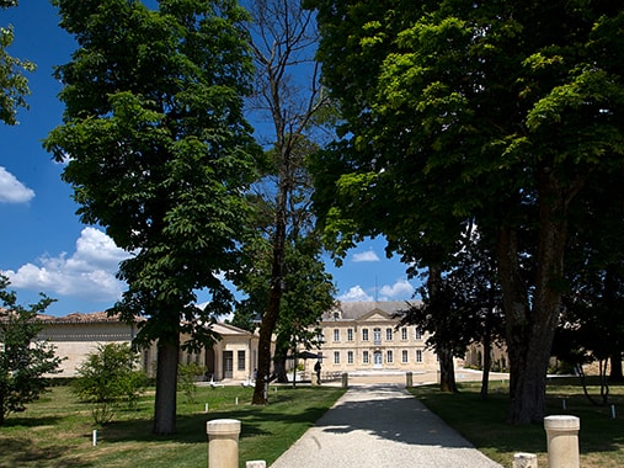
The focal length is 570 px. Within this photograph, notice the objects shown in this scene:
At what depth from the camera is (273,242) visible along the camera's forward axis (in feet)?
81.1

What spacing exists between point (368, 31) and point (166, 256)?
728cm

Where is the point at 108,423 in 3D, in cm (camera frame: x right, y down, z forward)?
(-619, 584, 1820)

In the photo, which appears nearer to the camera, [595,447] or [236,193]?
[595,447]

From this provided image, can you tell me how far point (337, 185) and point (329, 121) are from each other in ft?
34.7

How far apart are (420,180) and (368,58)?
3.56 meters

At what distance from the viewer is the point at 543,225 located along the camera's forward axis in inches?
547

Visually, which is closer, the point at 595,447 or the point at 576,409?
the point at 595,447

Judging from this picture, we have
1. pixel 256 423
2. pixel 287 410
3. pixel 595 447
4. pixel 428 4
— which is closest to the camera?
pixel 595 447

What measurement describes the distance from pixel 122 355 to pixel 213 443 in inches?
455

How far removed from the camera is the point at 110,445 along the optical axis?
13.6 metres

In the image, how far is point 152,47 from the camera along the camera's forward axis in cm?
1410

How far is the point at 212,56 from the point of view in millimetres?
15593

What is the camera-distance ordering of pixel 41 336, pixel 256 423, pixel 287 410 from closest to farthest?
pixel 256 423
pixel 287 410
pixel 41 336

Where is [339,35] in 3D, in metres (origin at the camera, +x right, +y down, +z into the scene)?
(0.77, -5.39, 15.48)

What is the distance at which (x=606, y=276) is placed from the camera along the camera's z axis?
2252cm

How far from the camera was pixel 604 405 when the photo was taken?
61.2ft

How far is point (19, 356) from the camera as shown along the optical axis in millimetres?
17076

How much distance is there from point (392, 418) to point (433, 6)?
11768 millimetres

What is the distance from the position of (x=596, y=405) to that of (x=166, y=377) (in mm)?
14653

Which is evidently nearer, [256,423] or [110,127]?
[110,127]

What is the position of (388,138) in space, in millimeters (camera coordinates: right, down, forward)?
(1782, -2199, 12992)

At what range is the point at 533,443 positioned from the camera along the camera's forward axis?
1105cm
